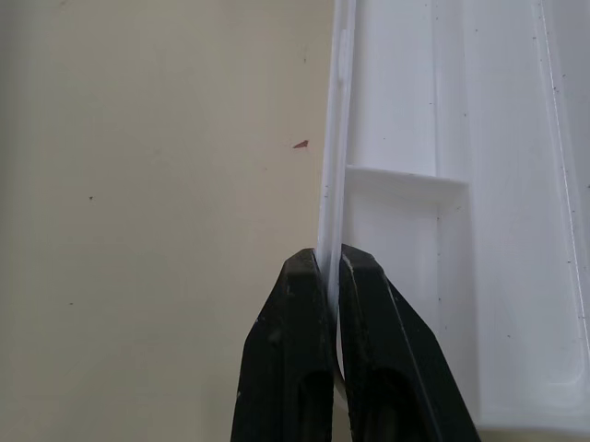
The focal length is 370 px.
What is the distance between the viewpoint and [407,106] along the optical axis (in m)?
0.14

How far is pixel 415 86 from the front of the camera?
0.14 m

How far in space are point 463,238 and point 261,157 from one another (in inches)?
3.43

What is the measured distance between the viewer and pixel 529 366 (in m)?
0.11

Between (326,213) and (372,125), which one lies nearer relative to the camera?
(326,213)

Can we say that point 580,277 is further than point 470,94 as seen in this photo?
No

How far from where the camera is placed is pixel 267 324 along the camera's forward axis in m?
0.07

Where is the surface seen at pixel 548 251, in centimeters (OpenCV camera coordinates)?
(8.4, 1.0, 11.7)

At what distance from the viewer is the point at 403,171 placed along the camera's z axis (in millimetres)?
125

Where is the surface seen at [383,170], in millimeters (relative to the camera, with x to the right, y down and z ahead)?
(32, -18, 125)

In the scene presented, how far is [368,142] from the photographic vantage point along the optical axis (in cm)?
12.9

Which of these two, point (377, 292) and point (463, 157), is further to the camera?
point (463, 157)

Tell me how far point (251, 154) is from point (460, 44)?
97 mm

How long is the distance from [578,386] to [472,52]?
0.405 feet

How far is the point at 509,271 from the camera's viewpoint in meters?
0.12

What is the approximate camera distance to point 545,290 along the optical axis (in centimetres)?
11.3

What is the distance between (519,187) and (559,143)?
0.080ft

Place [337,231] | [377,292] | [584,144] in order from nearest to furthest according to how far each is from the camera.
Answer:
[377,292]
[337,231]
[584,144]

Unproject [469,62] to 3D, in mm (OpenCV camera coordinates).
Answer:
(71, -63, 142)

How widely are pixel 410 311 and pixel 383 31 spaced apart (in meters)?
0.12

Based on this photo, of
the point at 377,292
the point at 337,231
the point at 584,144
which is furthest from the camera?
the point at 584,144

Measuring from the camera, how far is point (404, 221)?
0.12 metres

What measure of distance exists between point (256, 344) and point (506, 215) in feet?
0.33
